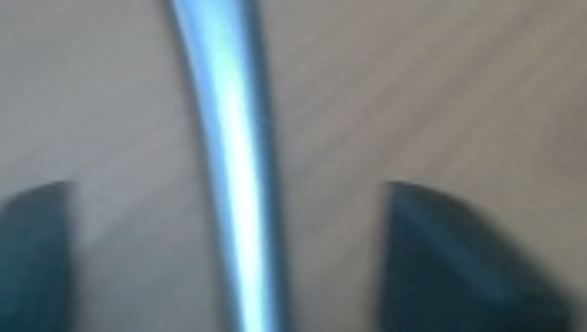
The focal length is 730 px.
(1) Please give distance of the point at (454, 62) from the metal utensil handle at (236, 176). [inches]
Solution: 2.0 in
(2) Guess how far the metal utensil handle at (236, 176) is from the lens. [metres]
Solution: 0.127 m
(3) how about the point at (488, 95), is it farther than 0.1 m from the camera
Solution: Yes
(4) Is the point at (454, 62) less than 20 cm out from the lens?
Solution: Yes
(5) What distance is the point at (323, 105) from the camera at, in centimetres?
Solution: 13.9 cm
